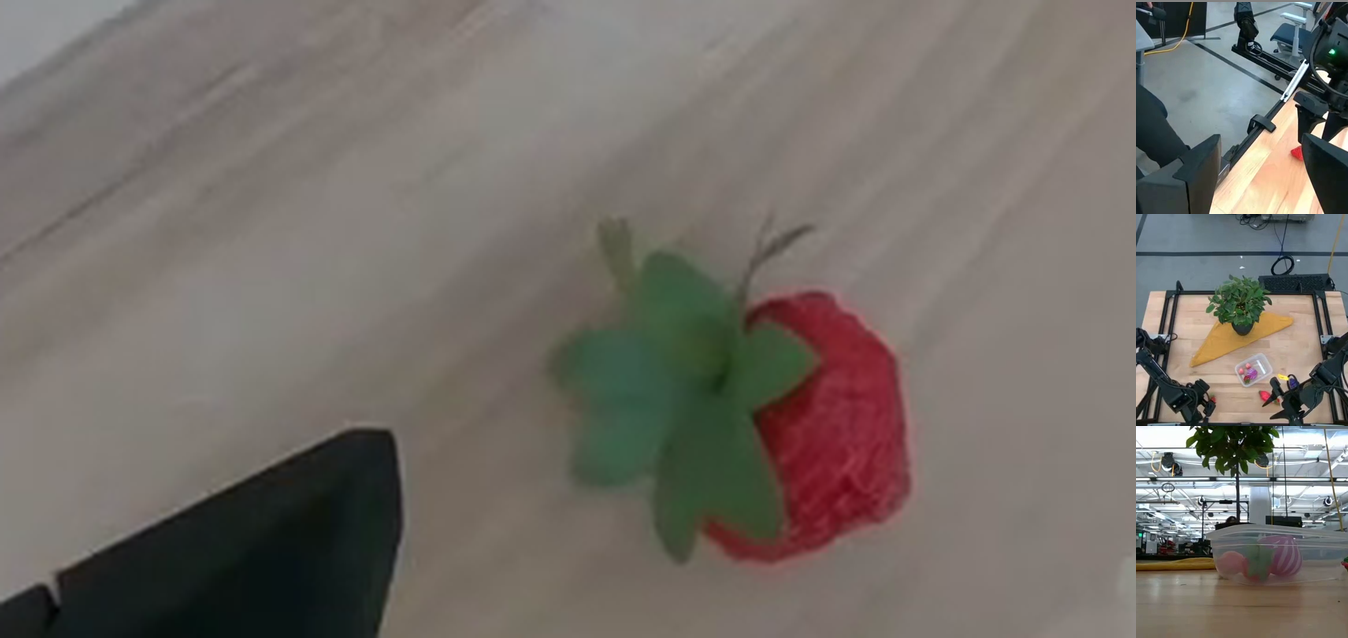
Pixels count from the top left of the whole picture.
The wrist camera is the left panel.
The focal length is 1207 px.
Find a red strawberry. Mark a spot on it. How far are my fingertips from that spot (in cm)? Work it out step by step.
Where the fingertips would meet: pixel (838, 492), depth ~ 11.0 cm
Red strawberry: pixel (778, 421), depth ~ 14.7 cm
Ahead = object depth - fingertip depth = 14.7 - 11.0 = 3.7 cm
Right of the fingertips ~ -0.4 cm
Down from the fingertips ~ -0.2 cm
Total distance = sqrt(ahead**2 + right**2 + down**2) = sqrt(3.7**2 + (-0.4)**2 + (-0.2)**2) = 3.7 cm
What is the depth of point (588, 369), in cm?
15.0
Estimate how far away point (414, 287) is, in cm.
14.3
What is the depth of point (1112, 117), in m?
0.173
